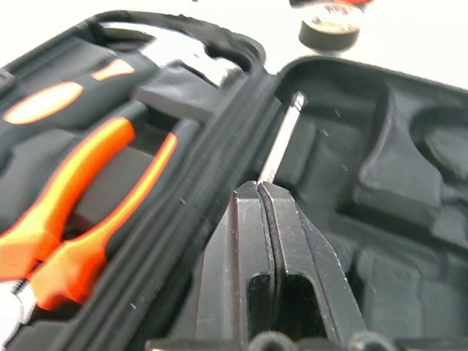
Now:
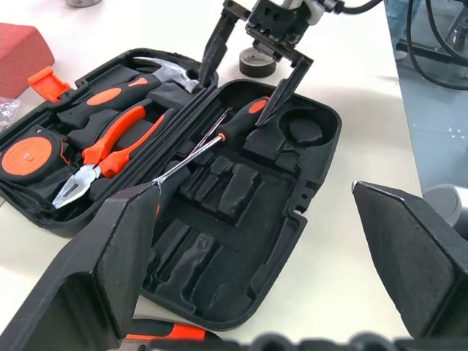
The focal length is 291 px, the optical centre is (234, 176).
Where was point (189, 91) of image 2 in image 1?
[216, 82]
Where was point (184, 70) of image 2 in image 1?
[200, 44]
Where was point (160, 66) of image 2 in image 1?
[153, 38]
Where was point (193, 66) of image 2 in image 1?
[215, 37]
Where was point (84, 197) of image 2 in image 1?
out of view
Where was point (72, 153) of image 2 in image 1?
out of view
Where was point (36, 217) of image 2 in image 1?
out of view
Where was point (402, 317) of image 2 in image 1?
on the gripper
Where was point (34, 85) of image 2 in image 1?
out of view
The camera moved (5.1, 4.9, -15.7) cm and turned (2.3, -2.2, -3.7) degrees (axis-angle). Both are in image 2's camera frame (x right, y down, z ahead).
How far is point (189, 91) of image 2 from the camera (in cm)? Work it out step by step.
Match in image 1: (216, 82)
Lens distortion: small
Without the rotation = (216, 82) rotated by (-2.3, 2.2, 3.7) degrees = (233, 94)
Parallax in x = 233 - 189 = 44 px
Pixels from centre = 233 - 234 = -1 px
Depth = (focal length * move right - pixels from centre * move ahead) / parallax = (291 * 5.1 - (-1) * (-15.7)) / 44 = (1484.1 - 15.7) / 44 = 1468.4 / 44 = 33.4 cm
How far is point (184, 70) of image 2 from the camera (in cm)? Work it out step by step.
Match in image 1: (200, 44)
Lens distortion: small
Without the rotation = (200, 44) rotated by (-2.3, 2.2, 3.7) degrees = (220, 57)
Parallax in x = 220 - 184 = 36 px
Pixels from centre = 220 - 234 = -14 px
Depth = (focal length * move right - pixels from centre * move ahead) / parallax = (291 * 5.1 - (-14) * (-15.7)) / 36 = (1484.1 - 219.8) / 36 = 1264.3 / 36 = 35.1 cm
